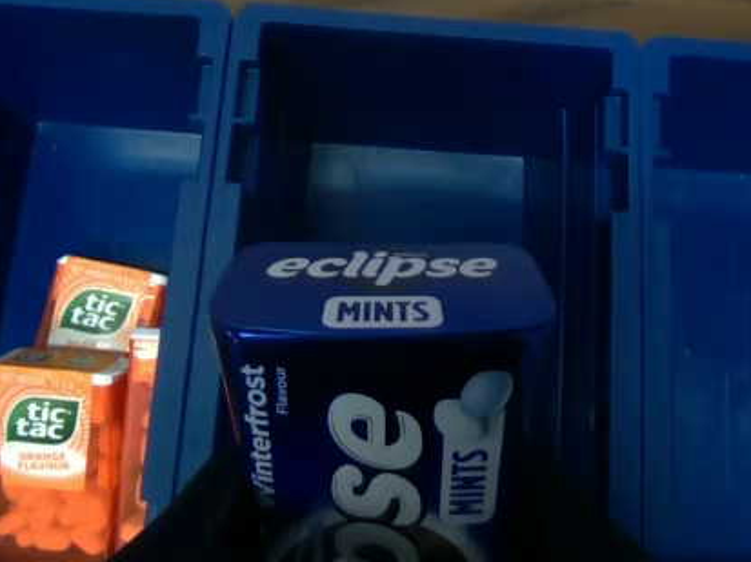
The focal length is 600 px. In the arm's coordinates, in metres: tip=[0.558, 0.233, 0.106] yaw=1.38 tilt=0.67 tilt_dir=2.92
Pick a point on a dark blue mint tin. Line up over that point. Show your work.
Dark blue mint tin: pixel (377, 382)
Going straight down, the gripper lands at: (404, 423)
Gap right in the image ~ -0.004 m
Gap up in the image ~ 0.008 m
Image right, in the arm's axes = (cos(yaw), sin(yaw)) = (cos(1.38), sin(1.38)) = (0.190, 0.982)
Image up, in the arm's axes = (-sin(yaw), cos(yaw)) = (-0.982, 0.190)
Move = gap right * image right + gap up * image up = -0.004 * (0.190, 0.982) + 0.008 * (-0.982, 0.190) = (-0.009, -0.002) m
Goal = tip + move = (0.558, 0.233) + (-0.009, -0.002) = (0.549, 0.231) m
Length of the move = sqrt((-0.009)**2 + (-0.002)**2) = 0.009 m
Lined up already (within 0.02 m)? 0.009 < 0.02, so yes
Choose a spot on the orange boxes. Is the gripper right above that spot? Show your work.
Orange boxes: pixel (70, 399)
Going straight down, the gripper lands at: (404, 423)
Gap right in the image ~ -0.093 m
Gap up in the image ~ -0.005 m (as if seen from straight overhead; perspective puts the point's pixel above the landing spot)
Image right, in the arm's axes = (cos(yaw), sin(yaw)) = (cos(1.38), sin(1.38)) = (0.190, 0.982)
Image up, in the arm's axes = (-sin(yaw), cos(yaw)) = (-0.982, 0.190)
Move = gap right * image right + gap up * image up = -0.093 * (0.190, 0.982) + (-0.005) * (-0.982, 0.190) = (-0.013, -0.092) m
Goal = tip + move = (0.558, 0.233) + (-0.013, -0.092) = (0.545, 0.141) m
Length of the move = sqrt((-0.013)**2 + (-0.092)**2) = 0.093 m
Lined up (within 0.02 m)? 0.093 >= 0.02, so no
